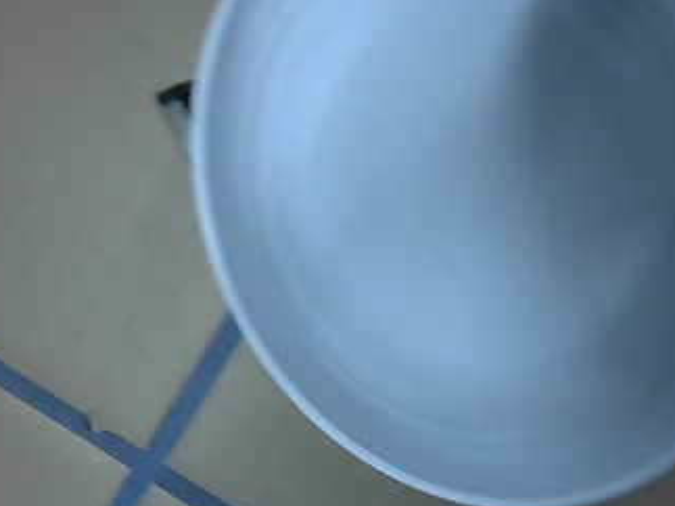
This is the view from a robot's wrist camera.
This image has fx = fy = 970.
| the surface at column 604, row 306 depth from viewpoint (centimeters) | 33.6 |
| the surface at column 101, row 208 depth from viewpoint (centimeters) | 37.0 |
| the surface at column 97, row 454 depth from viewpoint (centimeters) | 39.2 |
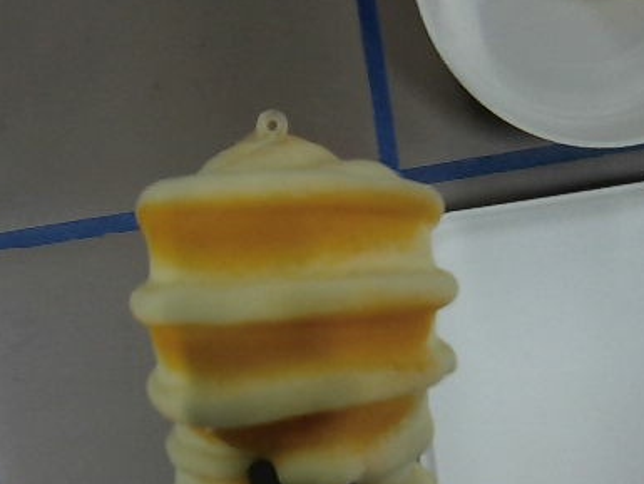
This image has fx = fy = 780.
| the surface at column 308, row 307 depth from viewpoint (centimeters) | 13.5 |
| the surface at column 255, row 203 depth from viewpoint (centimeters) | 13.4 |
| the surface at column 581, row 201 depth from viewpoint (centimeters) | 43.5 |
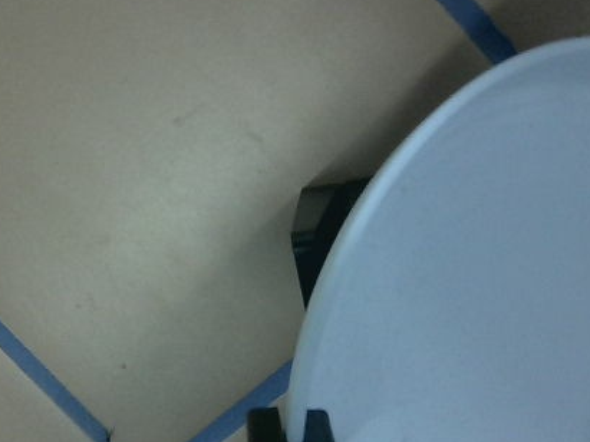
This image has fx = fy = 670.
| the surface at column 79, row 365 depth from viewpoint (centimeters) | 28.7 |
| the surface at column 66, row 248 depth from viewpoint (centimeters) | 27.4 |
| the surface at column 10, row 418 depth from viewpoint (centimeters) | 29.5 |
